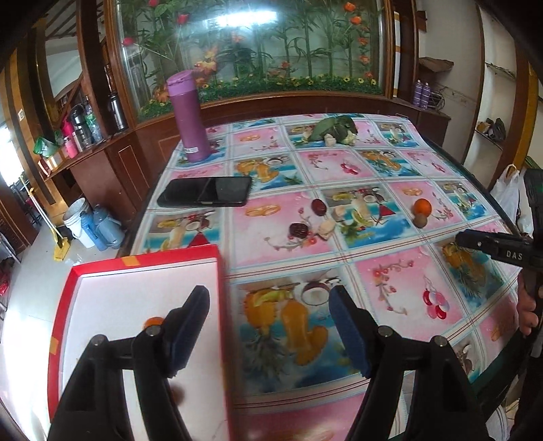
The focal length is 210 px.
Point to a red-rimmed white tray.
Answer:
[217, 267]

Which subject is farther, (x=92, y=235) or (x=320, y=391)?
(x=92, y=235)

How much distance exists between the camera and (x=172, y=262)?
0.764ft

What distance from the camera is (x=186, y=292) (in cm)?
21.5

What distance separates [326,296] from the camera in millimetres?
214

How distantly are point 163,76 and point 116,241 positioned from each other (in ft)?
4.016

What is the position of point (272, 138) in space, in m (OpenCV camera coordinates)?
(0.010, -0.249, 0.506)

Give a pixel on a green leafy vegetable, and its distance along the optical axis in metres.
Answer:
(336,127), 0.445 metres

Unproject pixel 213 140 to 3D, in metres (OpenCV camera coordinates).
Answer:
(-0.153, -0.258, 0.524)

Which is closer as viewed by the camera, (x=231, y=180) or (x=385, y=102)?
(x=231, y=180)

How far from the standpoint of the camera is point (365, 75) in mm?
1022

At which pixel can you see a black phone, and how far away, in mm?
(205, 196), 336 mm

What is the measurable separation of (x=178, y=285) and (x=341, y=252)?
204mm

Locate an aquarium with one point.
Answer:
(258, 48)

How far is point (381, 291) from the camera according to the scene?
209 mm

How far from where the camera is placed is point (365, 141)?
0.481m

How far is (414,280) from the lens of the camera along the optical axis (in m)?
0.210

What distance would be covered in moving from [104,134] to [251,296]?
5.118 feet

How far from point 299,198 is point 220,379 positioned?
273 millimetres

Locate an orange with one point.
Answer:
[153,320]

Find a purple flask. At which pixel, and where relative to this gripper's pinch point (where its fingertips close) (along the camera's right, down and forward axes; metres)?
[190,118], offset (-0.171, -0.287, 0.253)

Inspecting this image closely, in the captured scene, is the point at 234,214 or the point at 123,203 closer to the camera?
the point at 234,214

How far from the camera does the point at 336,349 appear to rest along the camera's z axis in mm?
172
